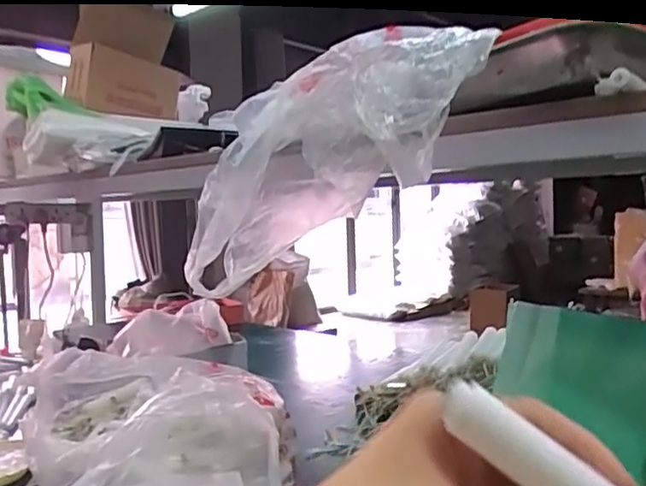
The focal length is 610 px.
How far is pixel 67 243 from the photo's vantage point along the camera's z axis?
1.834 m

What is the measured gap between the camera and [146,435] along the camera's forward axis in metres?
0.525

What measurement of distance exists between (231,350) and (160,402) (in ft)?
1.919

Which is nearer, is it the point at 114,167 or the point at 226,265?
the point at 226,265

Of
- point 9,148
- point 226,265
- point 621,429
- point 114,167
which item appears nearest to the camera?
point 621,429

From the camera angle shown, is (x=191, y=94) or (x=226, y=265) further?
(x=191, y=94)

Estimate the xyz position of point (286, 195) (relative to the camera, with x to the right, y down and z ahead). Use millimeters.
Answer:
(-41, -53, 678)

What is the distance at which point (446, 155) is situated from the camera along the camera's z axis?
487 mm

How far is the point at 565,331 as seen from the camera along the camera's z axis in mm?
566

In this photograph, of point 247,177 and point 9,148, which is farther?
point 9,148

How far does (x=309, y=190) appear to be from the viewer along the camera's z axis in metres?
0.661

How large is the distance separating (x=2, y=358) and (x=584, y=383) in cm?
141.9

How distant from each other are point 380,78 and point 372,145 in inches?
3.12

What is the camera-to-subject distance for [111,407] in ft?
2.684

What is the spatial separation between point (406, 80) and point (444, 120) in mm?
43

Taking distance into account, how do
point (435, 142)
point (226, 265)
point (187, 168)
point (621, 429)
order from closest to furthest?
1. point (435, 142)
2. point (621, 429)
3. point (226, 265)
4. point (187, 168)

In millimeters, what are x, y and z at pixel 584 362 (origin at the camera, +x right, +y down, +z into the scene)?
(238, 109, 554)

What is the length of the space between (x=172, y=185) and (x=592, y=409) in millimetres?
643

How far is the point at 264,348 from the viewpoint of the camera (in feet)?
5.398

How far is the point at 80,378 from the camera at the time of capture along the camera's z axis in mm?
805

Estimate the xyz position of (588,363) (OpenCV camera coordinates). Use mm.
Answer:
(241, 109, 551)

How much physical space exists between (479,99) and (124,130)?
0.810m

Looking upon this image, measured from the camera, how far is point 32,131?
106.0 cm
